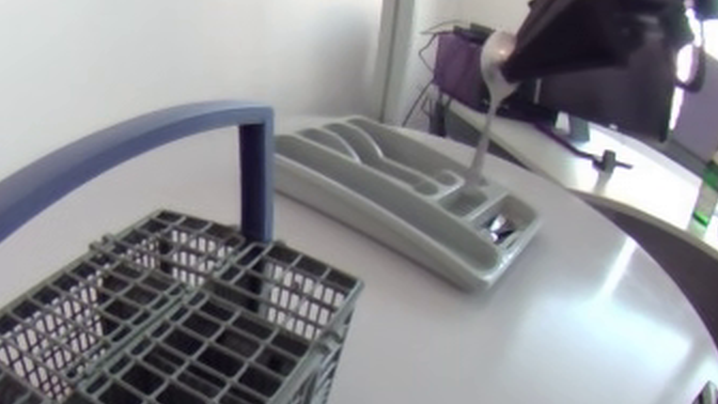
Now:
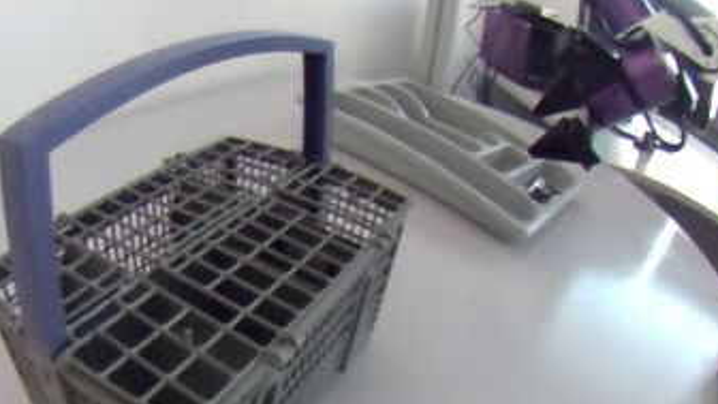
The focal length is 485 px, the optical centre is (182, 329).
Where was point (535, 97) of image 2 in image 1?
[488, 120]
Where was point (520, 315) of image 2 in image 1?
[481, 373]
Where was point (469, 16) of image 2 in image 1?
[421, 42]
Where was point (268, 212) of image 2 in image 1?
[199, 312]
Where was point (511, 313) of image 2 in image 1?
[472, 372]
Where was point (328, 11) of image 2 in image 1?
[277, 45]
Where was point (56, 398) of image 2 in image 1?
out of view
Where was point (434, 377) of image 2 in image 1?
out of view
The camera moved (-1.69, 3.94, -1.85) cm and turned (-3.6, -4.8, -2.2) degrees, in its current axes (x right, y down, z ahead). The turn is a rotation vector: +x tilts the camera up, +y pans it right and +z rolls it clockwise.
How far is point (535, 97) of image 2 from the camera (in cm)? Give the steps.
Match in image 1: (488, 120)
Lens distortion: too large to triangulate
Depth ~ 94.0 cm
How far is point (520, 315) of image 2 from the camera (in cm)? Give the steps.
Match in image 1: (481, 373)
Lens distortion: too large to triangulate
Depth ~ 36.0 cm
